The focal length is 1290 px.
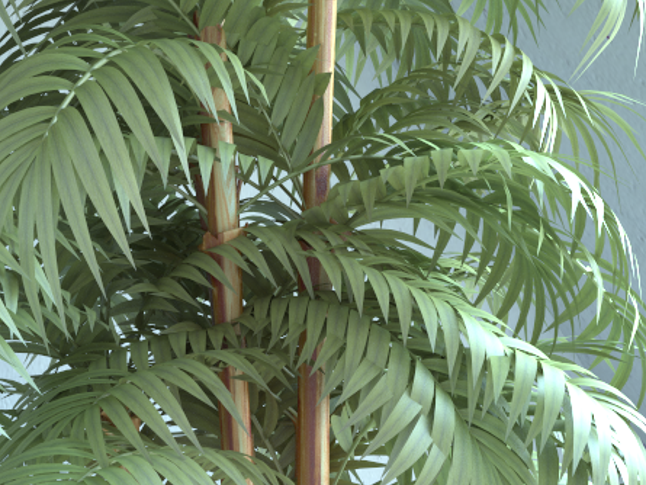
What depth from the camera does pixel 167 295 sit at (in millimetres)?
1013

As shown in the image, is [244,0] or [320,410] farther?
[320,410]

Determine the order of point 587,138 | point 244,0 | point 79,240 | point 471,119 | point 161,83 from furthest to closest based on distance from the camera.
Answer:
point 587,138 > point 471,119 > point 244,0 > point 161,83 > point 79,240

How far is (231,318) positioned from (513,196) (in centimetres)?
26

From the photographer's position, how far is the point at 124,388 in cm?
88

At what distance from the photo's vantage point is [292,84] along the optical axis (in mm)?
1052

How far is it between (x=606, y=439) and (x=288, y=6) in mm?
444

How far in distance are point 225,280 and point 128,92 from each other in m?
0.23

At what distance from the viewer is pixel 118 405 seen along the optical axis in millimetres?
862

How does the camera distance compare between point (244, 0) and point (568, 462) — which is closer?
point (568, 462)

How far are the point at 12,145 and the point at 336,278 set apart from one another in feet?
0.85

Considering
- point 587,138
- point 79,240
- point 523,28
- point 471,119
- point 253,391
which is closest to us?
point 79,240

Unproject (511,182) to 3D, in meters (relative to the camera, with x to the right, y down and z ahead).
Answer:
(0.15, -0.05, 1.04)

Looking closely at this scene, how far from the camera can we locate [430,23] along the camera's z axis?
113 centimetres

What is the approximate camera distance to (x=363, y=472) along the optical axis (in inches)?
95.2

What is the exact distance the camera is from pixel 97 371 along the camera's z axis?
37.3 inches

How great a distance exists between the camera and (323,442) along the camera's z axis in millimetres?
1072

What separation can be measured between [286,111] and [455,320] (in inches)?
9.8

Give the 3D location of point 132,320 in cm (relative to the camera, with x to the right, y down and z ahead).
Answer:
(-17, 7, 114)

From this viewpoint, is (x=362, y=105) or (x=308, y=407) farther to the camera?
(x=362, y=105)

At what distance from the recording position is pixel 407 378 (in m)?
0.90

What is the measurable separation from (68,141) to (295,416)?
0.41m

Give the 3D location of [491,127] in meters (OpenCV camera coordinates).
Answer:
(0.16, -0.11, 1.23)
